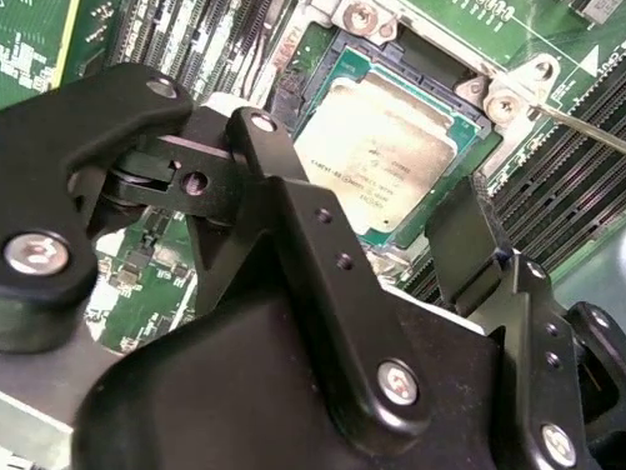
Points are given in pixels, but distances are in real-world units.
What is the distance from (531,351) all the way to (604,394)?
0.034m

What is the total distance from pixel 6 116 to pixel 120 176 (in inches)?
0.97

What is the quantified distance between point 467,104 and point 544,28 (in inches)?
1.06

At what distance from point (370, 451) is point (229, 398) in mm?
19

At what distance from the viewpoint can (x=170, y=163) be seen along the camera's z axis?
104mm

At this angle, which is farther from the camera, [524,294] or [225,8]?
[225,8]

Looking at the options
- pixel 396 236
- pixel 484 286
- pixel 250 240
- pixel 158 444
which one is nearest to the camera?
pixel 158 444

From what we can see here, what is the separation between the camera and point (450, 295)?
0.429 ft

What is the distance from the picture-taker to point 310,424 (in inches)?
2.51

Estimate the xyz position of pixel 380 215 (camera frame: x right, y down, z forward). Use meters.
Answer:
(0.022, -0.006, 0.157)

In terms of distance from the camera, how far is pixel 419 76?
133 mm

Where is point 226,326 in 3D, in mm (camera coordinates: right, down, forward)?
(-12, 13, 70)

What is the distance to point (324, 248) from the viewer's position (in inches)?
3.25

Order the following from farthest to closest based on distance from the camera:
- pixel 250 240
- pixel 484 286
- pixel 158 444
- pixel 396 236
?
pixel 396 236
pixel 484 286
pixel 250 240
pixel 158 444

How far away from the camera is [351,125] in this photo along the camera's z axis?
0.453 feet

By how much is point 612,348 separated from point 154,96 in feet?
0.378

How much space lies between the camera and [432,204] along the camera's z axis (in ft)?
0.525

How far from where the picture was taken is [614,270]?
0.528 ft

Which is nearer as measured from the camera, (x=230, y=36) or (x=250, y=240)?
(x=250, y=240)

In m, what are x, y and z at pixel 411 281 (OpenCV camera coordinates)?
(0.037, 0.017, 0.184)

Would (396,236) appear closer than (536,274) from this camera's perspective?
No

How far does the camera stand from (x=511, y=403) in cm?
7.7

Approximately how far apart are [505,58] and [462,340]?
0.267 feet
